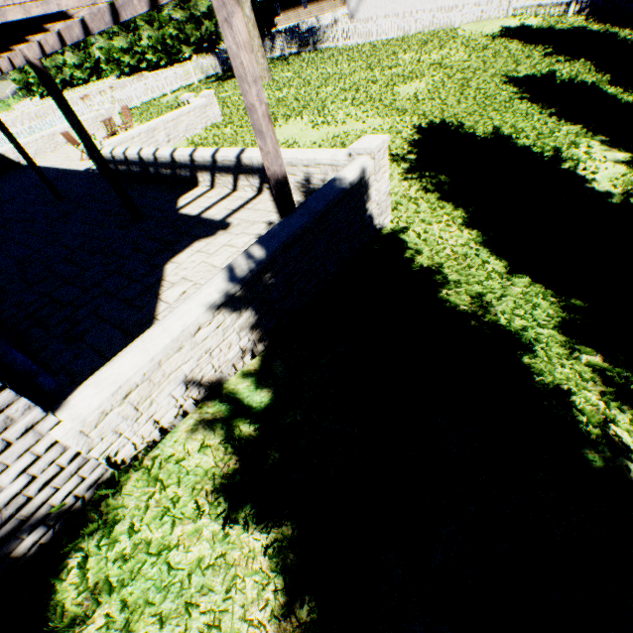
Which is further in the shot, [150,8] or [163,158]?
[163,158]

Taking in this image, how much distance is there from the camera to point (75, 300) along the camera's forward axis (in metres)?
5.25

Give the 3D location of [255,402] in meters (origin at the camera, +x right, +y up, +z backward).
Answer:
(-0.66, -0.92, -3.42)

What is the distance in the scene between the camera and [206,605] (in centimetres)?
219

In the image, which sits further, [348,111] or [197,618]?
[348,111]

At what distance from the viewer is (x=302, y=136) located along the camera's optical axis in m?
9.87

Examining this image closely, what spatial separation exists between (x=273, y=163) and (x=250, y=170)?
319cm

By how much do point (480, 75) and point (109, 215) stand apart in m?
12.8

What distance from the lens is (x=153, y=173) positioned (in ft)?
28.6

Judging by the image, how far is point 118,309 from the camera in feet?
15.7

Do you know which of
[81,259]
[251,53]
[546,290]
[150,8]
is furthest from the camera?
[81,259]

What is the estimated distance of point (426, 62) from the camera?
1312 centimetres

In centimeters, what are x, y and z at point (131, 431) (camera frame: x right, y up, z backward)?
(-163, -101, -280)

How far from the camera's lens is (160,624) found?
2.11m

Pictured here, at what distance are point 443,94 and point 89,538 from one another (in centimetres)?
1328

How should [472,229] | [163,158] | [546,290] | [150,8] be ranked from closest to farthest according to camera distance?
[150,8], [546,290], [472,229], [163,158]

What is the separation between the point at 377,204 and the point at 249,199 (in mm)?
2866

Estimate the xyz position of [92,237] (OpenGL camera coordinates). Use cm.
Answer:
(-495, 175, -702)

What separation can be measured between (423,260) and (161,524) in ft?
15.4

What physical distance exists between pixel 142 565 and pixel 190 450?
2.99ft

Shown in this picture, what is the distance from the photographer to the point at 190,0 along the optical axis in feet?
99.5

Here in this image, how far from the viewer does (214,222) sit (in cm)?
619

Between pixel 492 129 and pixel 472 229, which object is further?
pixel 492 129
